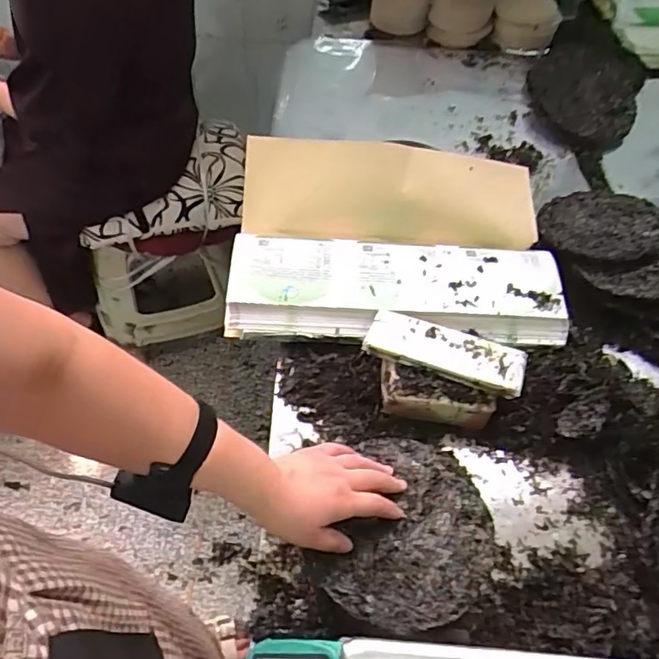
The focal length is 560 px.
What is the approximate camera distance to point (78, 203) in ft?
3.688

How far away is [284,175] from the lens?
90.9 centimetres

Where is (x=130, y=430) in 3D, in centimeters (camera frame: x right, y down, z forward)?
(-15.0, 7.6, 41.7)

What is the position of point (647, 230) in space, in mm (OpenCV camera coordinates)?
(493, -153, 882)

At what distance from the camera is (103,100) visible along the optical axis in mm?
1035

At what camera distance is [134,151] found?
1097 mm

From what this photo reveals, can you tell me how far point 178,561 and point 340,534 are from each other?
2.653 ft

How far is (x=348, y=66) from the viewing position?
1255 millimetres

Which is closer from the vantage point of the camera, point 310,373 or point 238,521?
point 310,373

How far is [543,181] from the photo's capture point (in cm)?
102.1

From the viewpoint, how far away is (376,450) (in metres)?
0.639

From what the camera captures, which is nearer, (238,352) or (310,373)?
(310,373)

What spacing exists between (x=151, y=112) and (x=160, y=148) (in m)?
0.070

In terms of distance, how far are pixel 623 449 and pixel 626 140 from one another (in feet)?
2.204

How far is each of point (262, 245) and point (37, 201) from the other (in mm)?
577

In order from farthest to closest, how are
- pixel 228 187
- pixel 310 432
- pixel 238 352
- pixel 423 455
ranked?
pixel 238 352
pixel 228 187
pixel 310 432
pixel 423 455

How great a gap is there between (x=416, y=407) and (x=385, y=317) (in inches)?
5.22

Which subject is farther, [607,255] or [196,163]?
[196,163]

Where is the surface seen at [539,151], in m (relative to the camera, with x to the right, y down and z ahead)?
(0.401, -0.339, 1.082)

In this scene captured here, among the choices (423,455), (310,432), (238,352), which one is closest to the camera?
(423,455)

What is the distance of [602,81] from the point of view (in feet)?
3.653

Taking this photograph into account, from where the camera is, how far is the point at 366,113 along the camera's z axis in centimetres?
122.7

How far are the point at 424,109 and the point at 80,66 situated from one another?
2.128ft
